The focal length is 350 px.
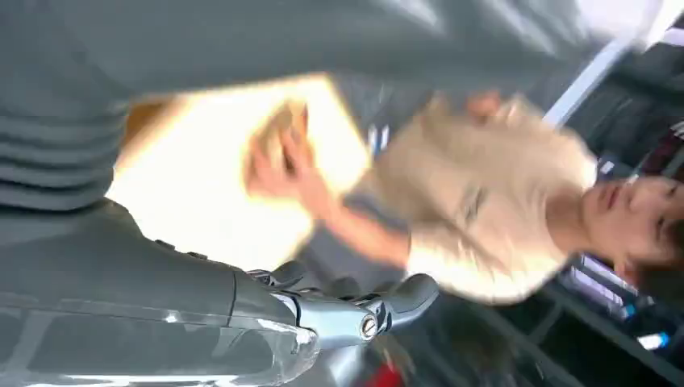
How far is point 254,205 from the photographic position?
574mm

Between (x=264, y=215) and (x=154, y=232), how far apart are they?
18.0 cm

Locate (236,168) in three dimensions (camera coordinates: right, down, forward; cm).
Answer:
(-15.6, -4.0, 51.5)

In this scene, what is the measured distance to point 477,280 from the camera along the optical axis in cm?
76.7

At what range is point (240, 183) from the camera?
0.531 meters

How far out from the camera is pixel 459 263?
0.769 meters

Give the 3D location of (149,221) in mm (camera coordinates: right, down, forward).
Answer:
(-255, 33, 458)

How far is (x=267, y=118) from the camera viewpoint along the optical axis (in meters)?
0.507

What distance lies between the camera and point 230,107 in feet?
1.507

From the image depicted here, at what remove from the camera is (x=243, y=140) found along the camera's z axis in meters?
0.498

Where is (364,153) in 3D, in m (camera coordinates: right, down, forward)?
(0.043, -0.085, 0.699)

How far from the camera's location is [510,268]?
0.762 metres
